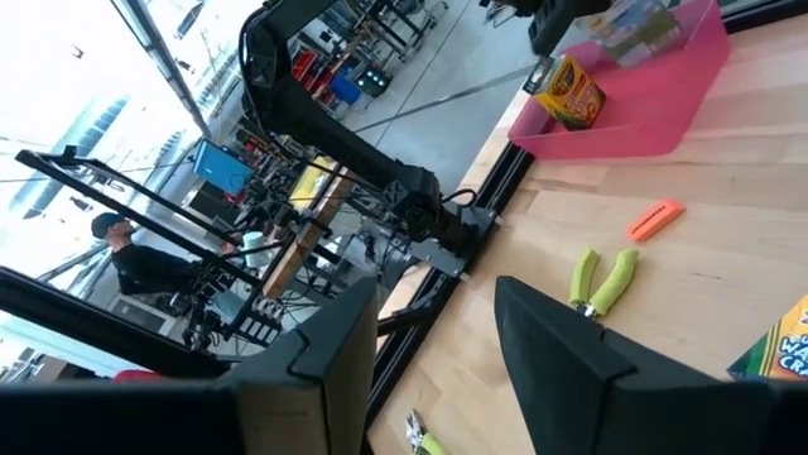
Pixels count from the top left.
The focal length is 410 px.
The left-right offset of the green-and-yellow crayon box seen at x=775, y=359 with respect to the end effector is 242 millimetres to the right.
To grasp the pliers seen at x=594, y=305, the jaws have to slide right.
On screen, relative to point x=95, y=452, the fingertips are higher.
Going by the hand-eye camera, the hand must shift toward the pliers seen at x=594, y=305 down.
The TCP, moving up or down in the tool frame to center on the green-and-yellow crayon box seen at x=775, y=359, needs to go 127 millimetres down.
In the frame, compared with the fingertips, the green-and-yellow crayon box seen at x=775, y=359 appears lower.
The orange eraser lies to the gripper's right.
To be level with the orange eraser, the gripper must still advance 306 millimetres.
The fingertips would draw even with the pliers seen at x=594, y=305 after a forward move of 270 millimetres.
